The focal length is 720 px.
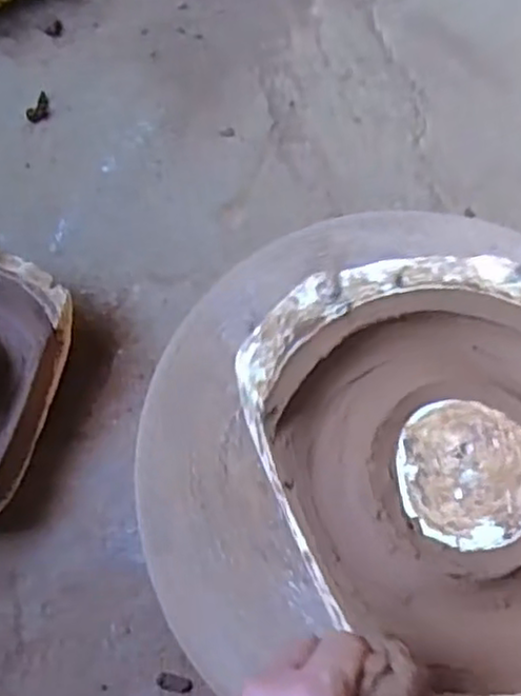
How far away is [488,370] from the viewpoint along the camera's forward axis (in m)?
0.501

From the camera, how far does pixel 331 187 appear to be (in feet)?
2.988

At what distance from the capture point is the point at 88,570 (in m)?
0.728

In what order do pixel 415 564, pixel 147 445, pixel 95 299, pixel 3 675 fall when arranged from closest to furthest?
pixel 415 564 < pixel 147 445 < pixel 3 675 < pixel 95 299

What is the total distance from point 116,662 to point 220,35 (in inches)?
31.10

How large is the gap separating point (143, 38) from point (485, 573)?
2.686ft

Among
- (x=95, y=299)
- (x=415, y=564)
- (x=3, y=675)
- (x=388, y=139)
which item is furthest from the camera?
(x=388, y=139)

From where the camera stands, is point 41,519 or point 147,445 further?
point 41,519

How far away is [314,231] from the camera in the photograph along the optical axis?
555mm

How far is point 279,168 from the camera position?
0.919m

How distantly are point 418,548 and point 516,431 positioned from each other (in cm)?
10.0

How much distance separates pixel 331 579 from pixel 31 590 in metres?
0.408

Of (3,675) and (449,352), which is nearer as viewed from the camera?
(449,352)

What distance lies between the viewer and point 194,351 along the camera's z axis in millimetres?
516

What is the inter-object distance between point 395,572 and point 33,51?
32.53 inches

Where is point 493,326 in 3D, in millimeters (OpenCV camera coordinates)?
(155, -13, 502)

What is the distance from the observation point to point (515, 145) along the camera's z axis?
0.960m

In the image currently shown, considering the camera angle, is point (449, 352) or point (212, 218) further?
point (212, 218)

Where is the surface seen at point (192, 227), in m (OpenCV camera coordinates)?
(-0.084, -0.144, 0.881)

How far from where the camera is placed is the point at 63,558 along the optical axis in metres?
0.729

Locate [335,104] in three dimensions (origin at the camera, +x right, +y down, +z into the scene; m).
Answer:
(0.094, -0.311, 0.964)

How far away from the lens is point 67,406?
779mm

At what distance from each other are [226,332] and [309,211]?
40.9 cm
